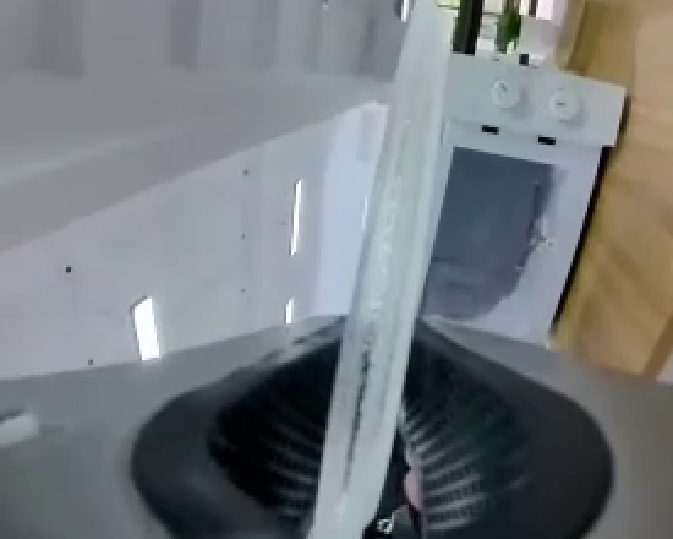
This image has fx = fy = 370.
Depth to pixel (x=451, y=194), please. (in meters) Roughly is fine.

0.51

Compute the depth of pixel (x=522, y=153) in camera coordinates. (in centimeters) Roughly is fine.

44

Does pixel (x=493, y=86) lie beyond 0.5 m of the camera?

nope

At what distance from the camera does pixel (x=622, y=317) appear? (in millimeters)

361

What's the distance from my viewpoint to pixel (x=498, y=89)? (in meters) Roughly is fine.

0.38

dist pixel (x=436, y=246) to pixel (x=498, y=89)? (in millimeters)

249

